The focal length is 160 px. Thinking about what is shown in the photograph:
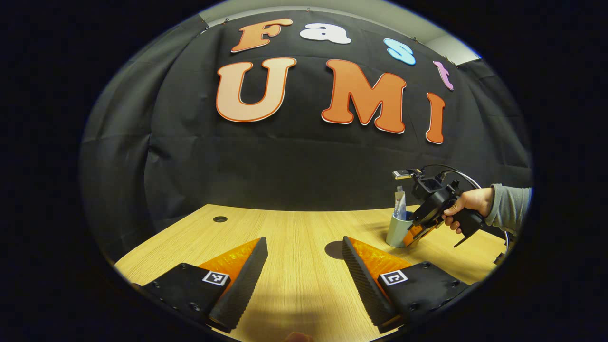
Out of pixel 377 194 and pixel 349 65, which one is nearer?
pixel 349 65

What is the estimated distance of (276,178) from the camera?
0.557m

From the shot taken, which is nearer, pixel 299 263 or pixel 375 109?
pixel 299 263

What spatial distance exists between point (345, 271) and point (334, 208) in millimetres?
350

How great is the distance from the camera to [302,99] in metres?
0.474

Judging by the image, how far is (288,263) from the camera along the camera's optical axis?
311 millimetres

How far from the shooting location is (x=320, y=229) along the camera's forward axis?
491 mm

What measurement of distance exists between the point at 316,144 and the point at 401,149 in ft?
1.255

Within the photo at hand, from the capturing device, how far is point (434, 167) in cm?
57.5

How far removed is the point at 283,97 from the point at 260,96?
8.3cm

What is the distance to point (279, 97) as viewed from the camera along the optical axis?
0.460 meters

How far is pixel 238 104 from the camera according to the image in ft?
1.481

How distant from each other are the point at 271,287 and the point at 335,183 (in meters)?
0.461

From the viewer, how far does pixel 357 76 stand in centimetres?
44.8

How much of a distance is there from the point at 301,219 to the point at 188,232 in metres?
0.417

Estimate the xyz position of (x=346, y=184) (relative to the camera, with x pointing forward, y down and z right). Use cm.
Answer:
(58.6, 4.2, 16.4)

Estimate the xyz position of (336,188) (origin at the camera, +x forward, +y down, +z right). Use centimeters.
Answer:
(58.8, 6.1, 12.4)

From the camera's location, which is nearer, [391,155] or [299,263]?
[299,263]

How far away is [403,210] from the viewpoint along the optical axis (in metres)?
0.378

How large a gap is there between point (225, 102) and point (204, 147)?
211 mm

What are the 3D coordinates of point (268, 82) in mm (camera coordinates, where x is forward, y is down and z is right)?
(436, -374, -129)
